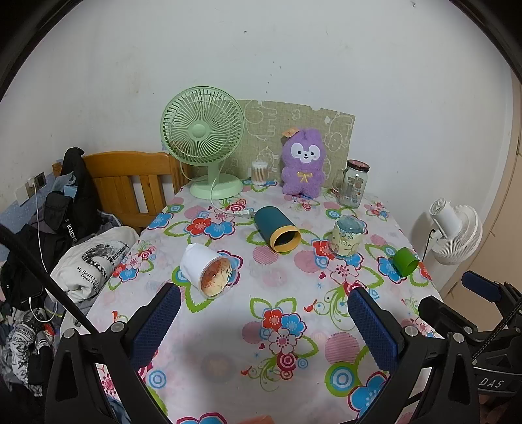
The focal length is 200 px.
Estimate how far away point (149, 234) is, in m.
0.434
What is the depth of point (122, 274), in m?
0.324
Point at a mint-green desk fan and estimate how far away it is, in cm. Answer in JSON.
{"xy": [204, 140], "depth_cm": 44.1}
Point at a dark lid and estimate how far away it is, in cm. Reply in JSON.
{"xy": [358, 165], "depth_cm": 52.2}
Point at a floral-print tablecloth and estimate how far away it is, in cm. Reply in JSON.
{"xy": [293, 326], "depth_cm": 27.9}
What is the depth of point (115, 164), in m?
0.659
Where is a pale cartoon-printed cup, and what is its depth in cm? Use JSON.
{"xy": [347, 236], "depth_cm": 38.1}
